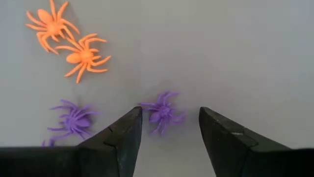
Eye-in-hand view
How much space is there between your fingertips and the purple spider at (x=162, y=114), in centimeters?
About 0.7 cm
